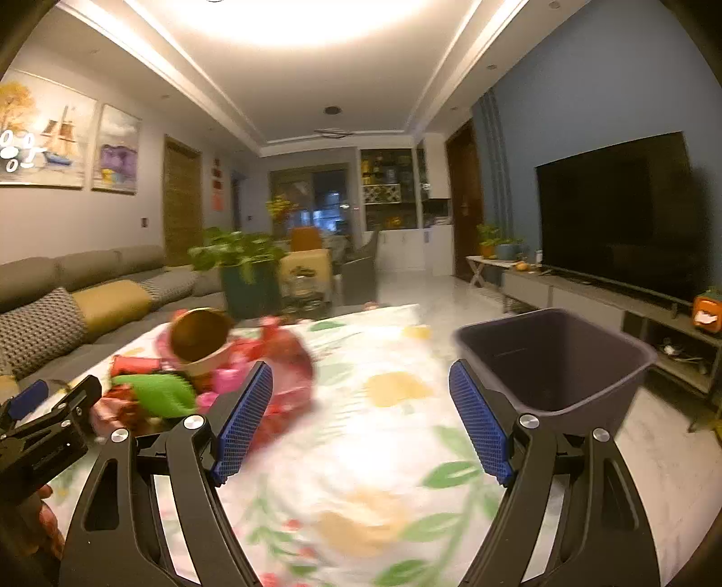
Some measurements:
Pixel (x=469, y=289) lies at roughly 3.27 m from the camera.
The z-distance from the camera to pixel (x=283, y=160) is 4.64 m.
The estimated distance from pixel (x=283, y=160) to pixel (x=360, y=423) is 5.34 m.
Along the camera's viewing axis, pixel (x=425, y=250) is 4.85 m out.
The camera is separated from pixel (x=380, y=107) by 3.35 m.
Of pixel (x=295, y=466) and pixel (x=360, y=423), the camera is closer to pixel (x=295, y=466).
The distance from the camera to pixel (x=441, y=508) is 0.15 m.
